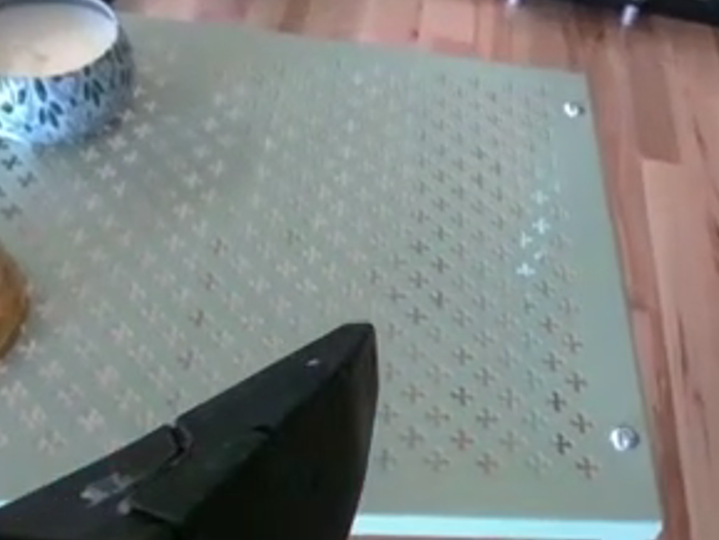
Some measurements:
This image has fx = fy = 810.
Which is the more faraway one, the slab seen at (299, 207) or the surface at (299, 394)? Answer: slab seen at (299, 207)
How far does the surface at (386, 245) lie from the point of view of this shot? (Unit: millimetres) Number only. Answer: 312
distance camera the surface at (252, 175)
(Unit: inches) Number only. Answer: 13.1
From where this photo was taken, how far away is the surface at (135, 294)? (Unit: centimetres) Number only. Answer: 29.4
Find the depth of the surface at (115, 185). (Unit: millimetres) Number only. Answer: 326
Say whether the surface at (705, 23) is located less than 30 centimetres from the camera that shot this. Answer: no
